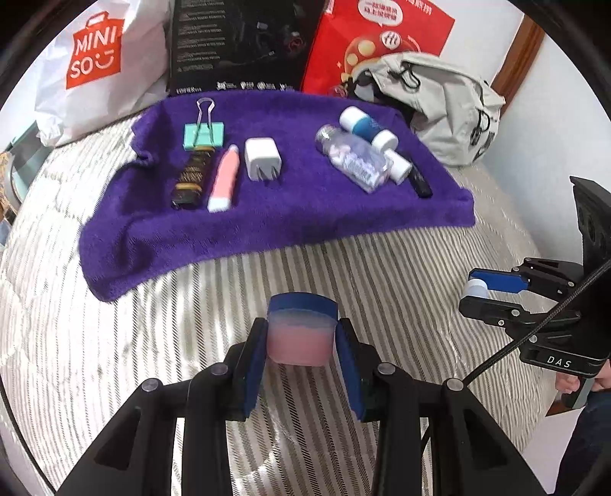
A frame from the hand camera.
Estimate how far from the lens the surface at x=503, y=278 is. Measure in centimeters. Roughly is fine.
Maybe 15 cm.
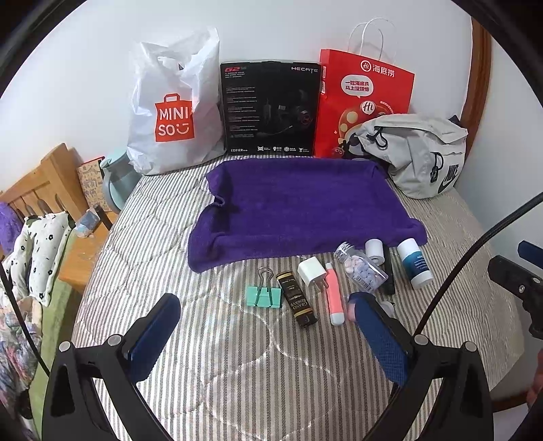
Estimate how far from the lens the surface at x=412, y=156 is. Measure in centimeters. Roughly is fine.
Maybe 33 cm.
